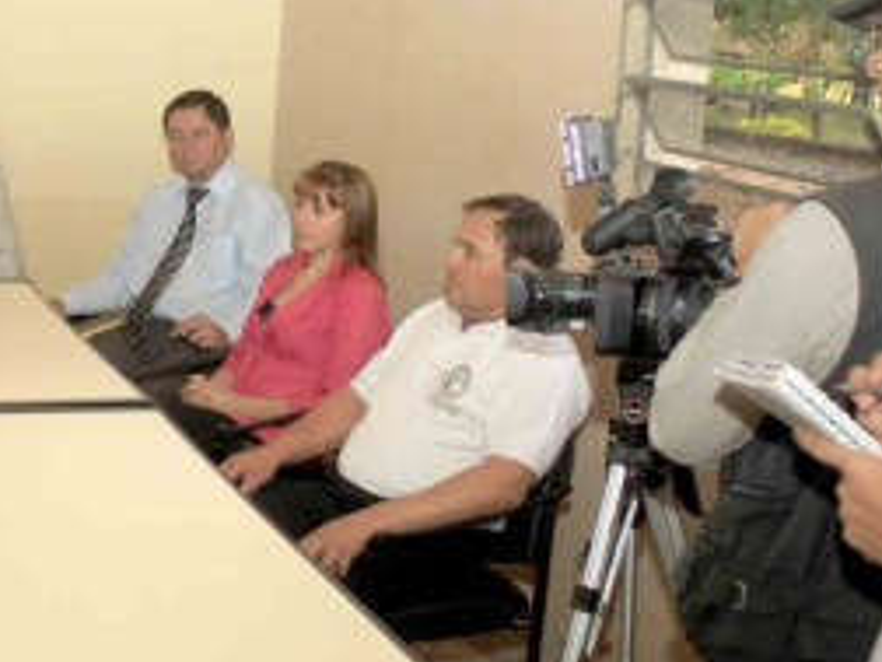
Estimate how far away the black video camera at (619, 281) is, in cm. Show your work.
Opposite edges: (507, 318), (694, 187)
Physical size ≈ 30.4 cm
Size in the image = sqrt((694 - 507)^2 + (318 - 187)^2) = 228 px
Focal length ≈ 1490 px
Distance from the camera = focal length * physical size / size in the image = 1490 * 30.4 / 228 = 198.7 cm
